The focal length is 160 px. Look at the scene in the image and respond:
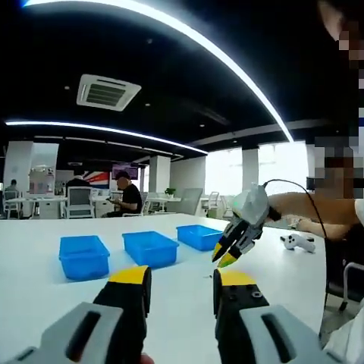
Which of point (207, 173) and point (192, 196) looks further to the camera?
point (207, 173)

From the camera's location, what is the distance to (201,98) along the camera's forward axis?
2.632 meters

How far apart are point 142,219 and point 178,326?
0.948 m

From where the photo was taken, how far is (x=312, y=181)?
264.5 cm

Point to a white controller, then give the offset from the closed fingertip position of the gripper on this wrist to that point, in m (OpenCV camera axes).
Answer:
[297,241], offset (0.436, 0.148, 0.328)

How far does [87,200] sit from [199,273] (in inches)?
98.03

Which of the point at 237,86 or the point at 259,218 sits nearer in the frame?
the point at 259,218

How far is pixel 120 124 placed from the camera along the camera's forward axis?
3511 millimetres

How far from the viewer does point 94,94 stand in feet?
6.449

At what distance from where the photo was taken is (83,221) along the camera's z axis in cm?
82.8

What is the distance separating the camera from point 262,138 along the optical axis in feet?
13.018

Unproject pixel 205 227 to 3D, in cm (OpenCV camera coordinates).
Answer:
(10.0, 19.6, 66.5)

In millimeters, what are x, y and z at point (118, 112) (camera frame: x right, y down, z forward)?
(-1305, -1477, 2952)

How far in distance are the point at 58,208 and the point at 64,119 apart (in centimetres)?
199.4

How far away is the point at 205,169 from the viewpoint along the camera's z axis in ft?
16.875

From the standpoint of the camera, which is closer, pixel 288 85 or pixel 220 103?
pixel 288 85

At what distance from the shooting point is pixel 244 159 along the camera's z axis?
441.2 cm

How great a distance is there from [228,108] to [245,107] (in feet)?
1.144
